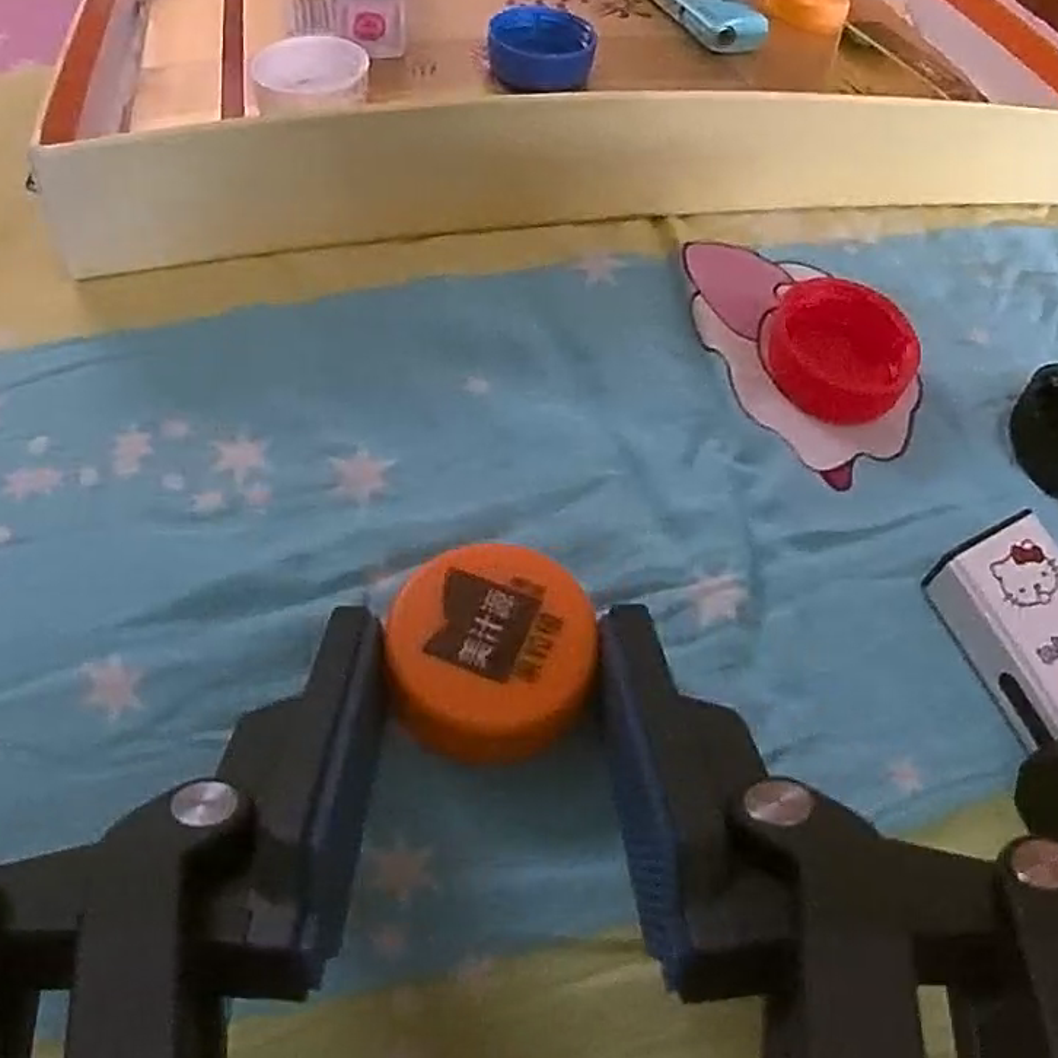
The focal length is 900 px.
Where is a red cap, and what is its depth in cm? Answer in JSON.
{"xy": [838, 347], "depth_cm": 17.0}
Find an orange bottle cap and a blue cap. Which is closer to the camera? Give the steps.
Orange bottle cap: at (490, 636), depth ≈ 11.6 cm
Blue cap: at (539, 51), depth ≈ 23.8 cm
Compare the depths: 11.6 < 23.8
Answer: orange bottle cap
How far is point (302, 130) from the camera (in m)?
0.164
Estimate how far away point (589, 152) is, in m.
0.184
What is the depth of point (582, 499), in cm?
14.8
